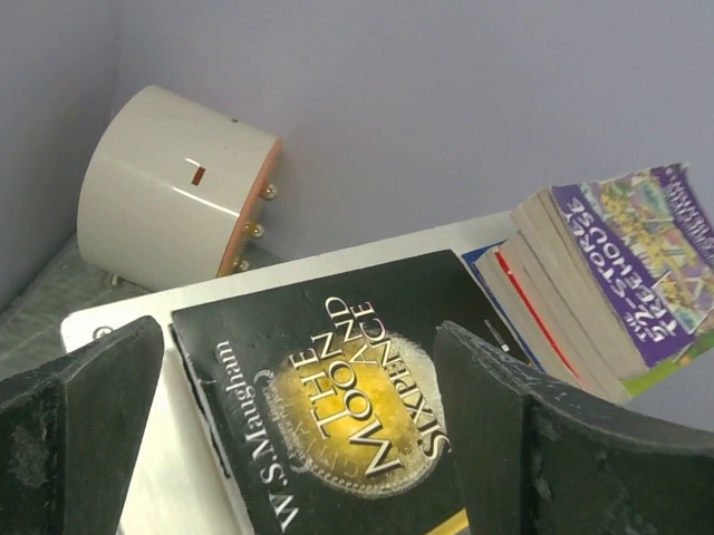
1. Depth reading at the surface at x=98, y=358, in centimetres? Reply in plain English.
I'd say 10.1cm.
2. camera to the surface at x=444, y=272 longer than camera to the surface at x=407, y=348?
Yes.
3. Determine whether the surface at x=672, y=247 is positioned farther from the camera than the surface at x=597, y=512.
Yes.
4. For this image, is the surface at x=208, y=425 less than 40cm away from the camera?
Yes.
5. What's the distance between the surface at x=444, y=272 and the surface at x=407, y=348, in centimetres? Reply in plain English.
approx 7.9cm
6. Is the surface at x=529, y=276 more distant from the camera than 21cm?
Yes.
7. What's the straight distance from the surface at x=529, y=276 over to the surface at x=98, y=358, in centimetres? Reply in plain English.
Roughly 30.7cm in a straight line.
